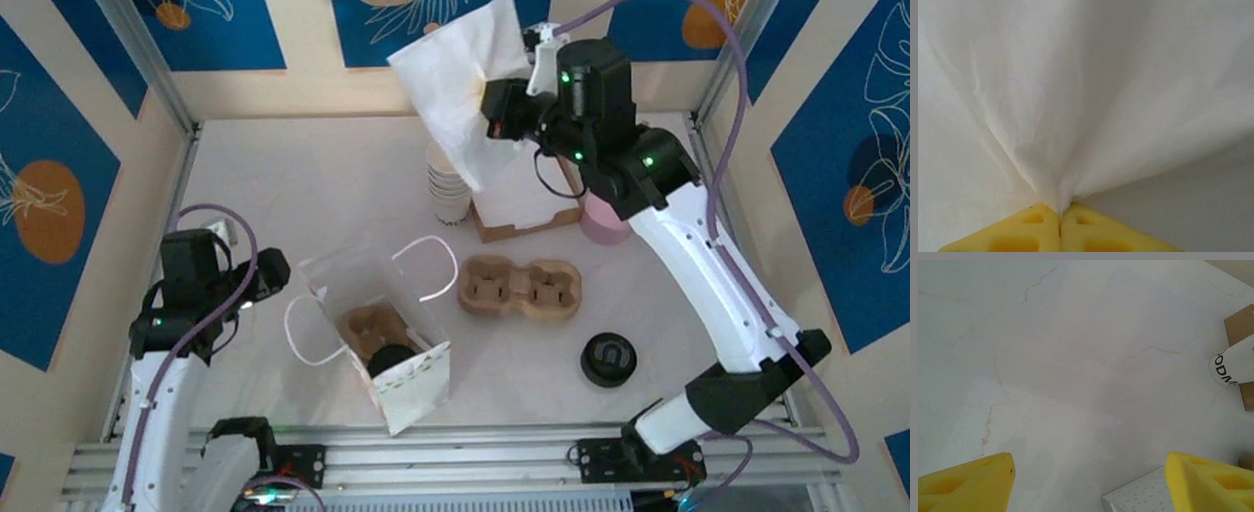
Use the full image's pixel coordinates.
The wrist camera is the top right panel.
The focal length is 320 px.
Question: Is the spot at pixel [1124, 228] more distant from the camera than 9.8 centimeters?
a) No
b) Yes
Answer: a

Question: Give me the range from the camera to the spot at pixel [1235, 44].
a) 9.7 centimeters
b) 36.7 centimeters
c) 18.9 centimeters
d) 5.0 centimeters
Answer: a

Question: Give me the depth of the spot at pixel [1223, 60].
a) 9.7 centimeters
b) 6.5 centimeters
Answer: a

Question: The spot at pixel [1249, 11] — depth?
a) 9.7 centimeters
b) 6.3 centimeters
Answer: a

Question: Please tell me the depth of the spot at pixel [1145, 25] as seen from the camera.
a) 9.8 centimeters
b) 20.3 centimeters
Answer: a

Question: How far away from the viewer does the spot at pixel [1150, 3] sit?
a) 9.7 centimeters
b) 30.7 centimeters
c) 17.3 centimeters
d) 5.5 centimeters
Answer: a

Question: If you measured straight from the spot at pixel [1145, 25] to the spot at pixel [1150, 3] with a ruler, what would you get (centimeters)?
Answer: 0.7 centimeters

